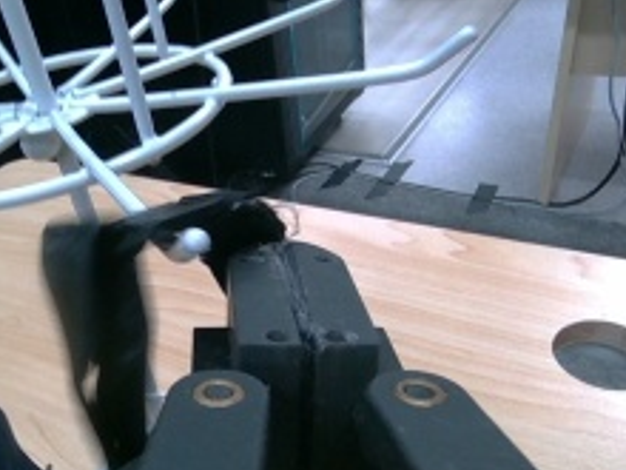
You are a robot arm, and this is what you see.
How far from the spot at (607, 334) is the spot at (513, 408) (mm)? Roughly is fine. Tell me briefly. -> Estimated: 78 mm.
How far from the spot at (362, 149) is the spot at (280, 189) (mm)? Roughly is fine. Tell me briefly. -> Estimated: 306 mm.
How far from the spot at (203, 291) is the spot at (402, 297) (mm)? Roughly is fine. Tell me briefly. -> Estimated: 129 mm.
